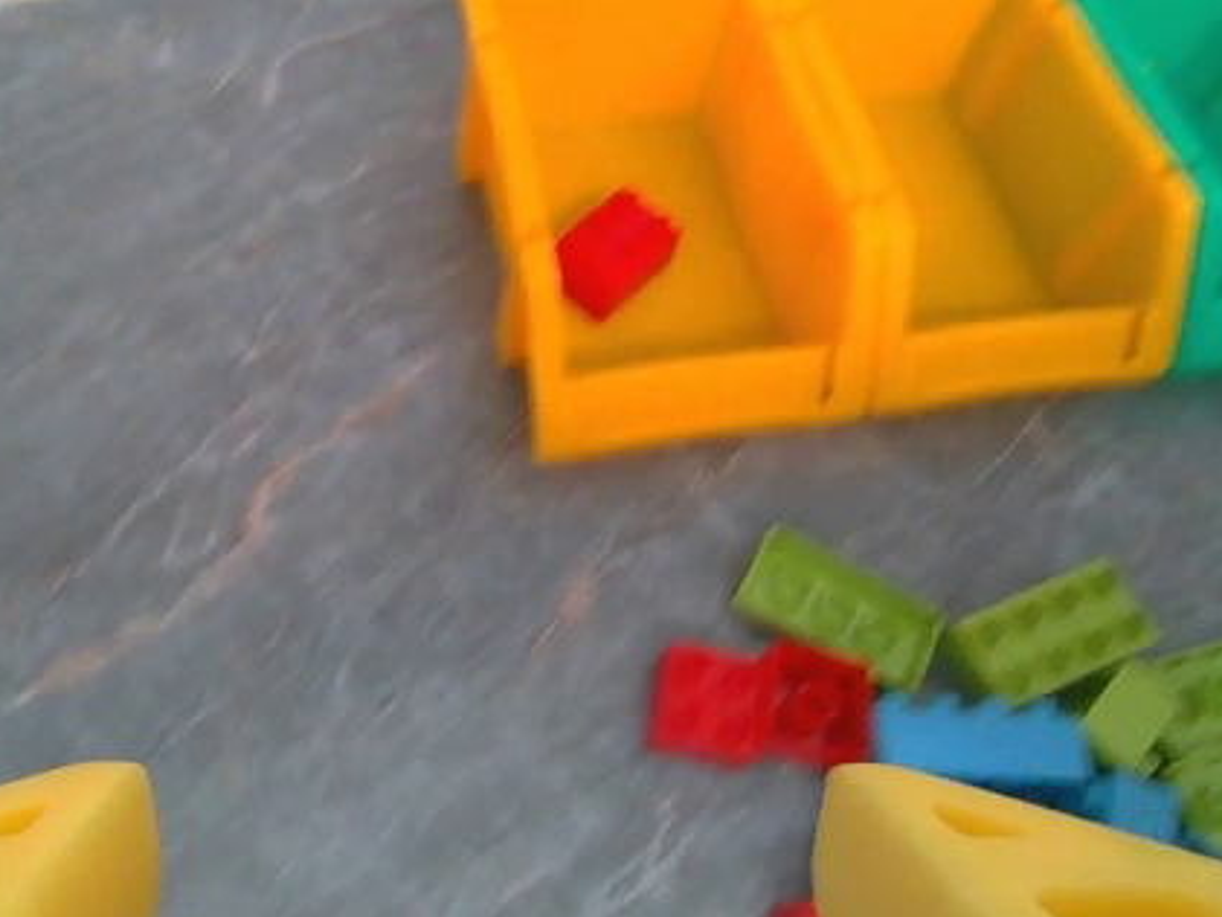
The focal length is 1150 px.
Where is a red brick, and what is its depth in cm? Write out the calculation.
Location: (619, 248)
Endpoints: (583, 219), (642, 283)
Size in the image = √((642 − 583)² + (283 − 219)²) = 87 px
Real size ≈ 3.3 cm
Depth = focal length × real size ÷ size in the image = 1150 × 3.3 ÷ 87 = 43.6 cm
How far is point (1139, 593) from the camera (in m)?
0.41
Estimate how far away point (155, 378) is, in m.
0.42
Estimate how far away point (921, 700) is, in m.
0.38
